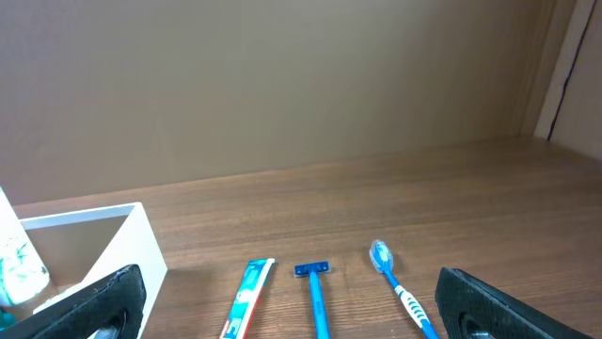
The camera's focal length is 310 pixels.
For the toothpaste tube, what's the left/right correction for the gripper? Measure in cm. 4.8 centimeters left
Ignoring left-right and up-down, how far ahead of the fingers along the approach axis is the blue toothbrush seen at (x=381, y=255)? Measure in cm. 19.9 centimeters
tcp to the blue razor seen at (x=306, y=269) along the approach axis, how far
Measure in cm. 20.0 centimeters
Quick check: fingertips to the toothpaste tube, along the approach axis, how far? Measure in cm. 20.4 centimeters
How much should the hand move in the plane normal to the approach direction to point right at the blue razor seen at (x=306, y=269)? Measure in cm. 0.8 centimeters right and 18.1 centimeters down
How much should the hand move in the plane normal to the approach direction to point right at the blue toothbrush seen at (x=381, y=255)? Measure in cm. 9.2 centimeters right and 15.9 centimeters down
